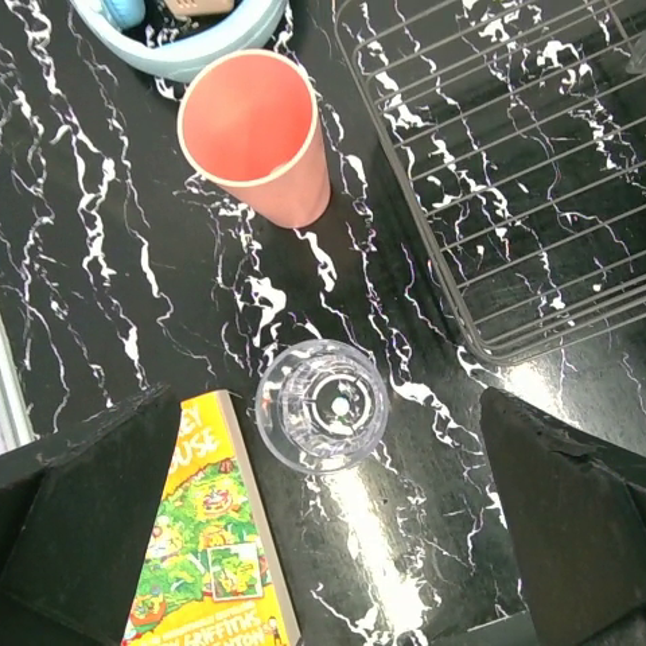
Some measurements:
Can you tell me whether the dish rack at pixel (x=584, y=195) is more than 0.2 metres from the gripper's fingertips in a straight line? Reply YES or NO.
YES
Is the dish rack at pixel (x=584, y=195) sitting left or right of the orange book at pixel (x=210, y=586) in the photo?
right
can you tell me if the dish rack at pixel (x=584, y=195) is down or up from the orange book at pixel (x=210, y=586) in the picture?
up
